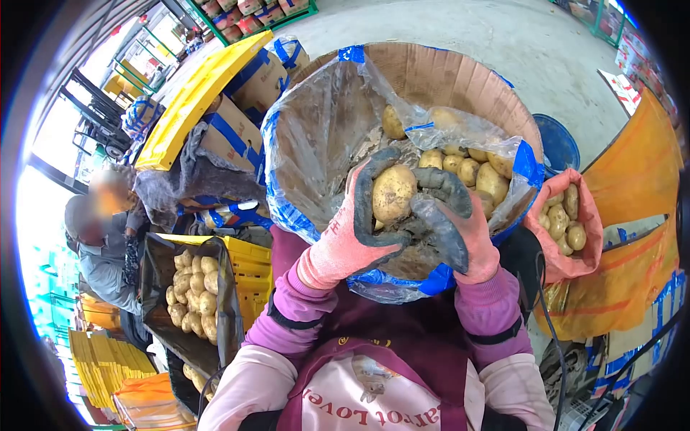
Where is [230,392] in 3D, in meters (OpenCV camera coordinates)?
(-0.150, 0.207, 0.169)

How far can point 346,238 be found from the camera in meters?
0.227

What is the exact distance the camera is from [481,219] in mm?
216

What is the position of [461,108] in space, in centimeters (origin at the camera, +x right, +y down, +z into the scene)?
(24.5, -25.6, 42.7)

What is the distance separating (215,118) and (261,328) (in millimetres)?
550

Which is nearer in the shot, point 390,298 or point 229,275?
point 390,298

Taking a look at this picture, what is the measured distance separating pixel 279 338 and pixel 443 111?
20.98 inches

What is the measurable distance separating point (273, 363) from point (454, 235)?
0.287 metres

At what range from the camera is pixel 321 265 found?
238 millimetres

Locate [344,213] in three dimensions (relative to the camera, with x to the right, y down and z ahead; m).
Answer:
(-0.012, -0.005, 0.230)

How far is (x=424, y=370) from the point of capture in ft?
0.703

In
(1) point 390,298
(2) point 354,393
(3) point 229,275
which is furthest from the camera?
(3) point 229,275

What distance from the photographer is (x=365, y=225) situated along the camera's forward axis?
9.15 inches

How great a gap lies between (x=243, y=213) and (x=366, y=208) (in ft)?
2.140

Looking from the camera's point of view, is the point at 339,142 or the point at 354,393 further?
the point at 339,142

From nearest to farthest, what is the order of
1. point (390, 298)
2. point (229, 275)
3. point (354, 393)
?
point (354, 393) → point (390, 298) → point (229, 275)

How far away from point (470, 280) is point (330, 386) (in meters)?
0.210

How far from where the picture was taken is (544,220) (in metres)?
0.425

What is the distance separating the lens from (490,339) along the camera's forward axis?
0.785 feet

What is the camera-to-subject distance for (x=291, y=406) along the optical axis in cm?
17.4

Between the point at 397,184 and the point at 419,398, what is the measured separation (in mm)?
244

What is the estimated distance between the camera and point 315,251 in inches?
9.61
